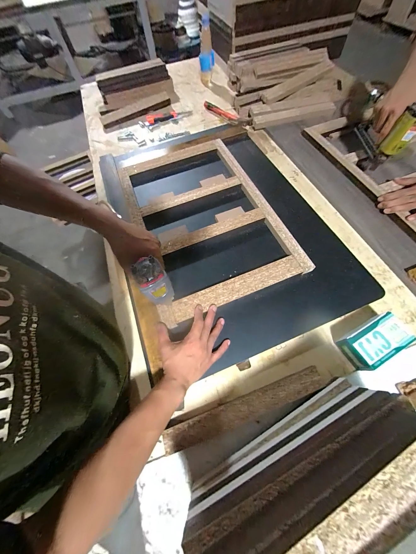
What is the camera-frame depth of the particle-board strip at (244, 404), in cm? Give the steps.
Opposite edges: (164, 444), (321, 375)
True span parallel to the image plane ≈ 31.5 cm
Apparent span = √((321 − 164)² + (444 − 375)²) = 171 px
Focal length ≈ 190 px
Distance from the camera = focal length × true span / apparent span = 190 × 31.5 / 171 = 35.0 cm
